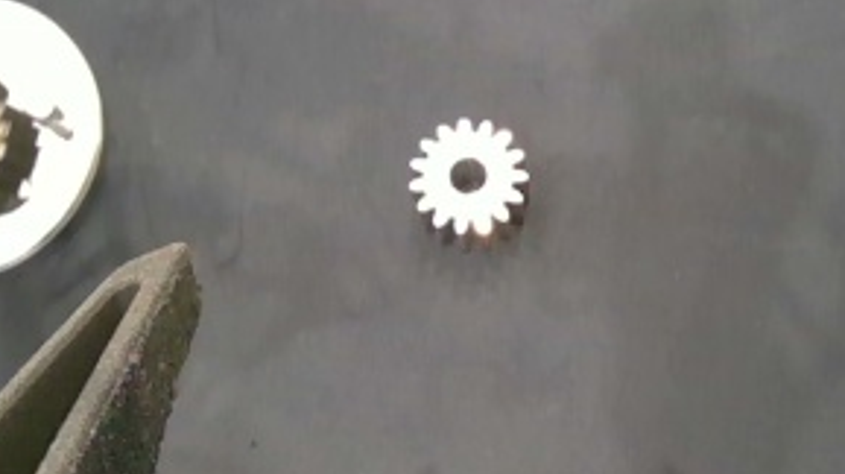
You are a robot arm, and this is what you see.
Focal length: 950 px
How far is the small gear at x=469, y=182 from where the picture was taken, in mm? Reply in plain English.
The estimated depth of the small gear at x=469, y=182 from the camera is 421 mm.
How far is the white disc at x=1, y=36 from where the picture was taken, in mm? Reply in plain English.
The estimated depth of the white disc at x=1, y=36 from the camera is 449 mm.
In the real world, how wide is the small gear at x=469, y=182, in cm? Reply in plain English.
From the image, the width of the small gear at x=469, y=182 is estimated at 4.9 cm.
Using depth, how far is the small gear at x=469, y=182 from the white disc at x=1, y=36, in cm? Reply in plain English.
Measured in 3D, the distance from the small gear at x=469, y=182 to the white disc at x=1, y=36 is 23.6 cm.
